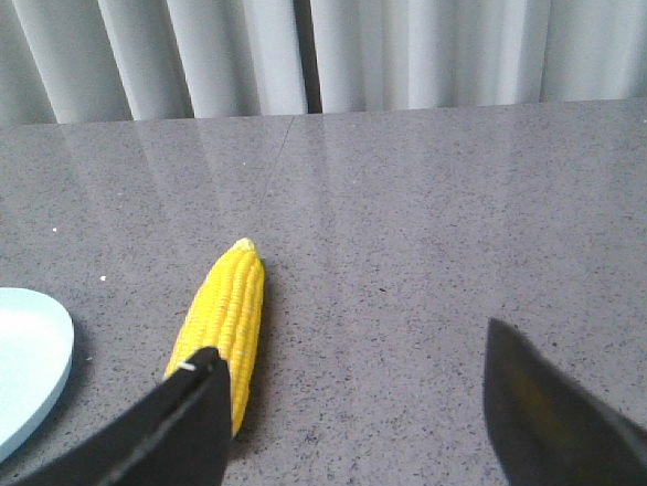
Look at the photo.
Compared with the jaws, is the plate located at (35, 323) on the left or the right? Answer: Left
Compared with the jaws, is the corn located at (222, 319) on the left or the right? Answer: Left
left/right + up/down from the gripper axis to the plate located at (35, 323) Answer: 234 millimetres to the left, 131 millimetres down
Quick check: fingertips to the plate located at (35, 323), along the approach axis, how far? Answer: 252 millimetres
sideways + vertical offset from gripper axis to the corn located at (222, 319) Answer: 83 millimetres to the left, 97 millimetres down
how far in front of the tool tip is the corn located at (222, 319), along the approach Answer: 197 millimetres
